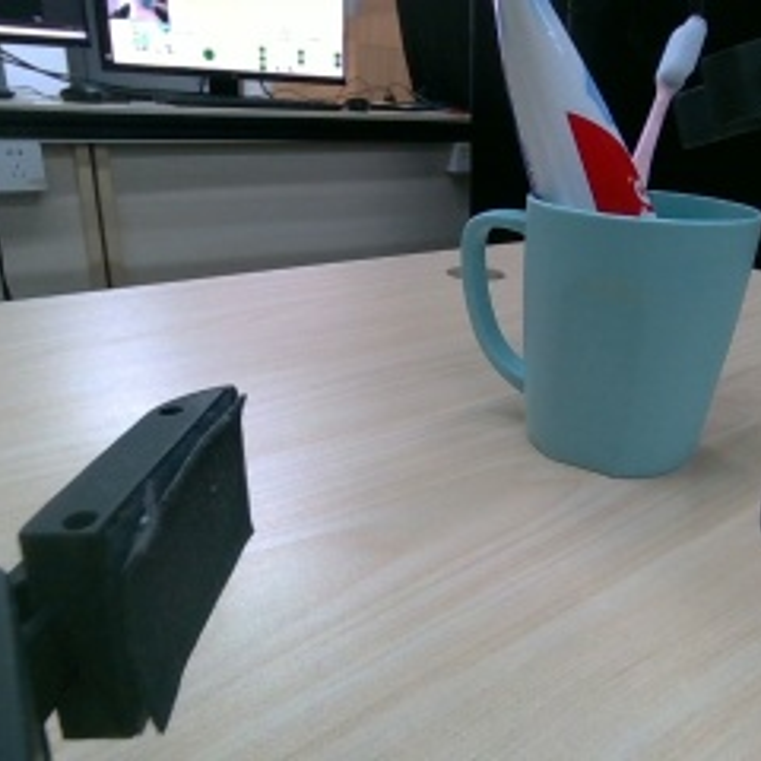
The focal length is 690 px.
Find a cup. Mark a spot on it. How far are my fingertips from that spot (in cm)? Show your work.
Where the fingertips would meet: pixel (496, 426), depth ≈ 11.4 cm
Cup: pixel (635, 280), depth ≈ 23.9 cm
Forward = object depth − fingertip depth = 23.9 − 11.4 = 12.5 cm
Right of the fingertips ≈ 5.9 cm
Down from the fingertips ≈ -4.3 cm
Total distance = √(forward² + right² + down²) = √(12.5² + 5.9² + (-4.3)²) = 14.5 cm
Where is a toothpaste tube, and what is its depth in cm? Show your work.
Location: (578, 163)
Edges: (519, 133), (598, 93)
Size in the image = √((598 − 519)² + (133 − 93)²) = 89 px
Real size ≈ 3.2 cm
Depth = focal length × real size / size in the image = 690 × 3.2 / 89 = 24.8 cm
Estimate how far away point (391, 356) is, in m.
0.383
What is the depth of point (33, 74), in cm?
150.7
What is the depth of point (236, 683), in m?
0.168
